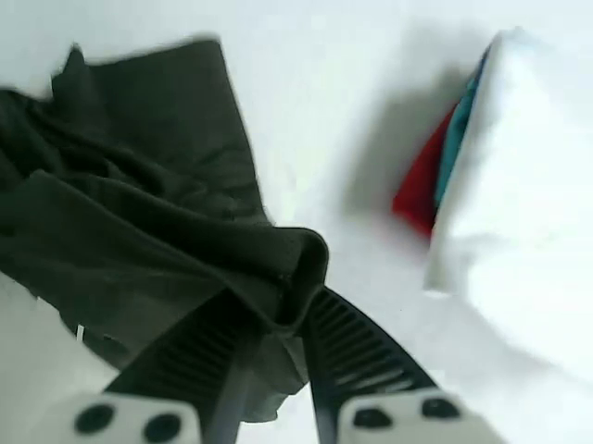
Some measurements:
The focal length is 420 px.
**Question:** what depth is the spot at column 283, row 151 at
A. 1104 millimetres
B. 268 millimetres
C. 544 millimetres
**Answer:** B. 268 millimetres

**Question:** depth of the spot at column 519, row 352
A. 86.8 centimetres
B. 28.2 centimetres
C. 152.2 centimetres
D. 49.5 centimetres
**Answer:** B. 28.2 centimetres

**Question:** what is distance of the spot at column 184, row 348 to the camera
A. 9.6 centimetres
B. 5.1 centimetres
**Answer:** A. 9.6 centimetres

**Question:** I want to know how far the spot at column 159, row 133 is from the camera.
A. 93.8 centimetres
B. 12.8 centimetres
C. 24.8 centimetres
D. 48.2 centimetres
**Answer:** C. 24.8 centimetres

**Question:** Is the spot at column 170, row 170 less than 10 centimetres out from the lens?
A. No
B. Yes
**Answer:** A. No

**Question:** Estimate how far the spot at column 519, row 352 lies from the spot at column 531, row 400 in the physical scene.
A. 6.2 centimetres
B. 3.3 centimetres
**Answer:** B. 3.3 centimetres

